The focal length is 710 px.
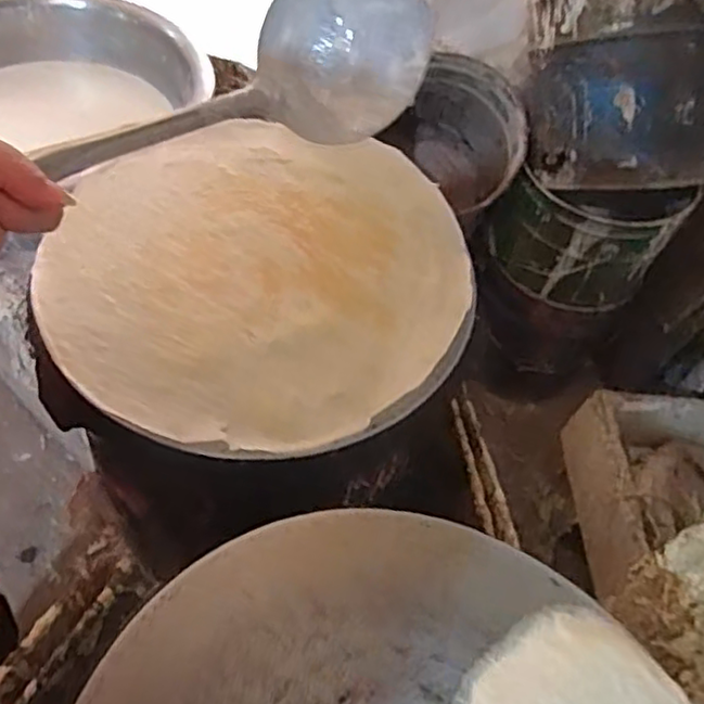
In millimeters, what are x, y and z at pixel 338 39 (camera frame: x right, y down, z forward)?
(-8, -168, 365)

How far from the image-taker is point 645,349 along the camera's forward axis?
161.3 cm

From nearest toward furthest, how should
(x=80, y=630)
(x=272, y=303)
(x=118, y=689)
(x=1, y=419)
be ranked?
(x=118, y=689), (x=80, y=630), (x=272, y=303), (x=1, y=419)

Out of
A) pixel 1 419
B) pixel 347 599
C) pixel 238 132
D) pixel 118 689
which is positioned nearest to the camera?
pixel 118 689

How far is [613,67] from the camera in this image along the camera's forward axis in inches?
41.74

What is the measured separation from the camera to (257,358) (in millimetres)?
564

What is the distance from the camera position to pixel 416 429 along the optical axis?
88.6cm

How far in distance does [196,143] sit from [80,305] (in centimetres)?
23.0

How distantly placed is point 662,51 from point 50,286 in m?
0.897

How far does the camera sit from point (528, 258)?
1.344m

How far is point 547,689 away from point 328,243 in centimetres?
37.1

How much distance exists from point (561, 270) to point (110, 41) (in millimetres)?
871

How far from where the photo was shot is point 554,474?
62.91 inches

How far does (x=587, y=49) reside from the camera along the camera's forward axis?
1085 millimetres

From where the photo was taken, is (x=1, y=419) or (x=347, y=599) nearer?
(x=347, y=599)

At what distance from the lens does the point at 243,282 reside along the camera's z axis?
0.601 meters

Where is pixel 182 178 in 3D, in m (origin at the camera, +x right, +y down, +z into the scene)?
(-0.168, -0.172, 0.663)

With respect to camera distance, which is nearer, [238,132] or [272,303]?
[272,303]

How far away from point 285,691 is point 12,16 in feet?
3.568

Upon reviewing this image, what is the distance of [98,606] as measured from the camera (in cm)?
53.3

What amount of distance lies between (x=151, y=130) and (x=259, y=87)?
0.224 feet

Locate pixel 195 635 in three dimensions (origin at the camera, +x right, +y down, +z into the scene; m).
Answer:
(-0.098, 0.169, 0.440)

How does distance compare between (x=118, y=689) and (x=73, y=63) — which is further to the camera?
(x=73, y=63)
